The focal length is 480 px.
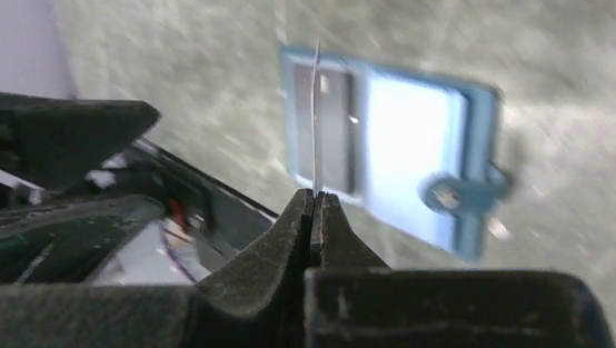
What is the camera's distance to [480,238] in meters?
0.268

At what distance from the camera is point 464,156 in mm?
245

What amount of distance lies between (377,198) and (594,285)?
0.428 ft

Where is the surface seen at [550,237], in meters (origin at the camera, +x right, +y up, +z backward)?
(0.121, -0.032, -0.235)

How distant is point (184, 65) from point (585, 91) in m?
0.354

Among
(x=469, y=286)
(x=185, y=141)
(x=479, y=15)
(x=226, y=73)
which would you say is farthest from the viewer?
(x=185, y=141)

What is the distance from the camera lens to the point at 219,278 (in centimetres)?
8.2

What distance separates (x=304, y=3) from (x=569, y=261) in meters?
0.215

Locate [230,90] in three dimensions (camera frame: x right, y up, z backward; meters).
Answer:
(-0.065, 0.071, -0.408)

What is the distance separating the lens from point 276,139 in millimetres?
385

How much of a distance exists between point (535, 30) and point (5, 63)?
2.336ft

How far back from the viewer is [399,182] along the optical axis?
0.948 ft

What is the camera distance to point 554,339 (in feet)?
0.100

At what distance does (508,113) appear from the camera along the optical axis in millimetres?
228

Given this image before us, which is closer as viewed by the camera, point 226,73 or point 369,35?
point 369,35

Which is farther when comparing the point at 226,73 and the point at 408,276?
the point at 226,73

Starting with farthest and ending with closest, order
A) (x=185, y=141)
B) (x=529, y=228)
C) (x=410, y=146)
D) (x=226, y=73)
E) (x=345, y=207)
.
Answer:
1. (x=185, y=141)
2. (x=226, y=73)
3. (x=345, y=207)
4. (x=410, y=146)
5. (x=529, y=228)

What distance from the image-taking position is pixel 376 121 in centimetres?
28.5

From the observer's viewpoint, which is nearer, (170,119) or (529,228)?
(529,228)

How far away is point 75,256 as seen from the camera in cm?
19.8

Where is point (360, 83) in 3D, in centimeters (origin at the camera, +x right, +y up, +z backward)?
(3.2, 5.4, -28.6)

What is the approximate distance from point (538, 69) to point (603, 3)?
0.124ft

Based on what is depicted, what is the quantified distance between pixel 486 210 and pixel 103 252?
0.179m
